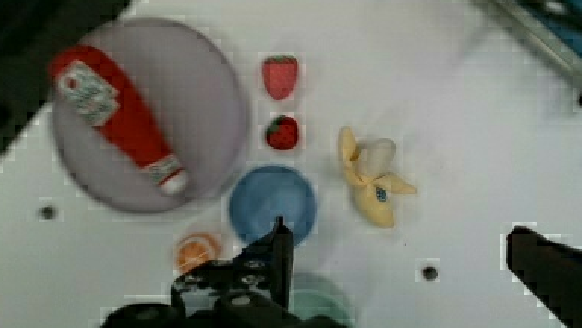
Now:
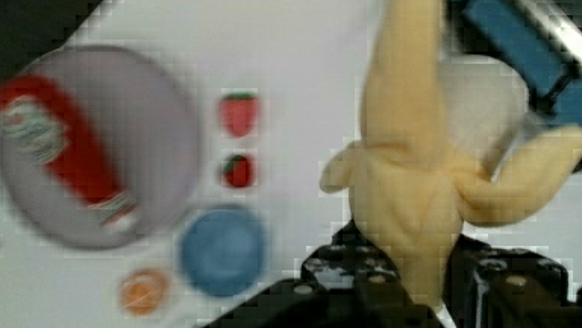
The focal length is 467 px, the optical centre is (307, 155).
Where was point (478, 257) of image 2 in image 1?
on the gripper
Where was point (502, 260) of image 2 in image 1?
on the gripper
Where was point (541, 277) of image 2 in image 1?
on the gripper
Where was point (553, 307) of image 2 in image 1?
on the gripper
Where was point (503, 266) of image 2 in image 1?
on the gripper
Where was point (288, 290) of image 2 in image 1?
on the gripper
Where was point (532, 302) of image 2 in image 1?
on the gripper
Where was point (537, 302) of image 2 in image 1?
on the gripper
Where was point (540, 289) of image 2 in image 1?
on the gripper
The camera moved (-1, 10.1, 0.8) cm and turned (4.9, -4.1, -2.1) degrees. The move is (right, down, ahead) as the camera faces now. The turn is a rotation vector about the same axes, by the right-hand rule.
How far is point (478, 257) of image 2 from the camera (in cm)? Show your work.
Match in image 1: it moves with the camera, so can't triangulate
Depth: about 13.4 cm
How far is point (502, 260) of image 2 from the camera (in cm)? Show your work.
Match in image 1: it moves with the camera, so can't triangulate
Depth: about 12.9 cm
